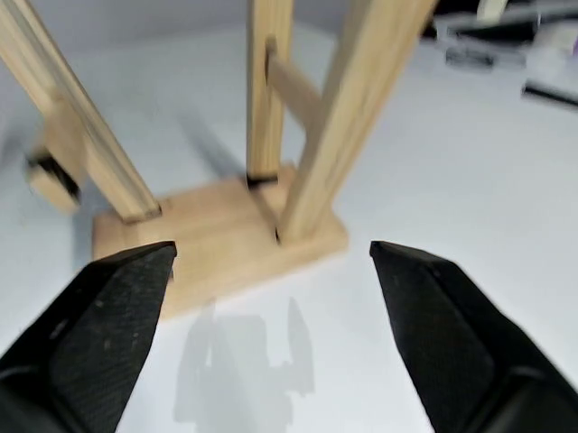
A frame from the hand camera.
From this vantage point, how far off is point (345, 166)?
18.2 centimeters.
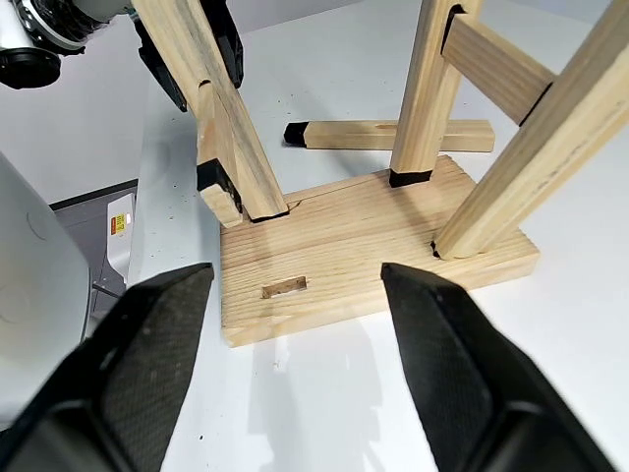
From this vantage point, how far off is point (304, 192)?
29.0 centimeters.
